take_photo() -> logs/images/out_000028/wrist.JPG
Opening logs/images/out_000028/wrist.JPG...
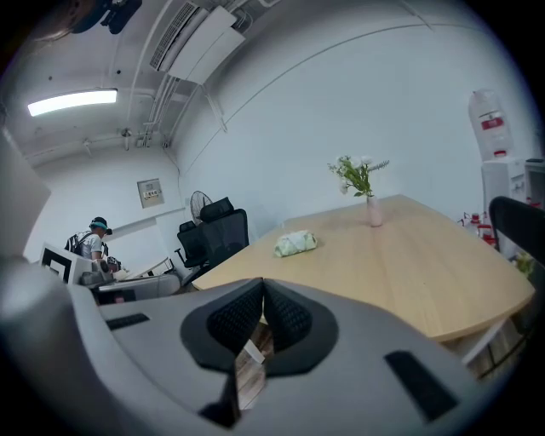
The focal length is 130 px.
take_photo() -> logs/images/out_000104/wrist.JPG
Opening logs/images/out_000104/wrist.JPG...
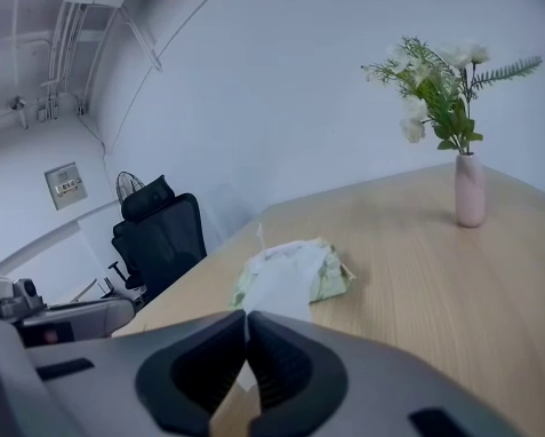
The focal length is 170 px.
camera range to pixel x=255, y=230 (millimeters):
655
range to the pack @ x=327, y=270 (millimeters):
219
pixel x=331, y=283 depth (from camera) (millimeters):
218
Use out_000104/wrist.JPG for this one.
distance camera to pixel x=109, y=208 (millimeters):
1788
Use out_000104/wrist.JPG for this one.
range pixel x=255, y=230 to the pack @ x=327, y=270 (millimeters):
458
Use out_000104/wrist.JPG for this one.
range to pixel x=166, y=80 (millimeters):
942
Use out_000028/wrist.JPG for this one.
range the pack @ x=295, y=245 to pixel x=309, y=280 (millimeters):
169
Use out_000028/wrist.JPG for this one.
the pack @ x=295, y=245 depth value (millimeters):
470
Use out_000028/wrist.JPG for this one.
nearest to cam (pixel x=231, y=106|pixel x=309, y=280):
pixel x=309, y=280
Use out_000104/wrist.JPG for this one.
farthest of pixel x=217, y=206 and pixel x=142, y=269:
pixel x=217, y=206
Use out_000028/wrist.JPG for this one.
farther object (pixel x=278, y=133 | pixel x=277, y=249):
pixel x=278, y=133
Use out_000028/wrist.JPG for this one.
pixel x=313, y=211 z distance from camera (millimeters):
1114
